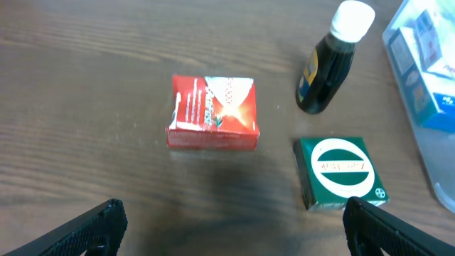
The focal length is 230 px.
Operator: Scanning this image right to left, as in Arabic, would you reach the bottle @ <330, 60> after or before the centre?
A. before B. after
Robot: A
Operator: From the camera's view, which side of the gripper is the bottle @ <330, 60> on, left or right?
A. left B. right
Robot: B
